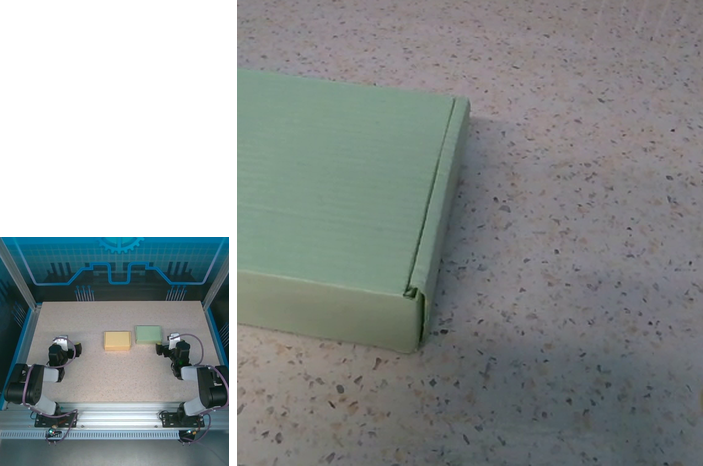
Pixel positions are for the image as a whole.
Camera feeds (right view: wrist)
- Is 5.2 centimetres more than the distance from the fingertips to the flat green cardboard box near <259, 190>? True or false?
- false
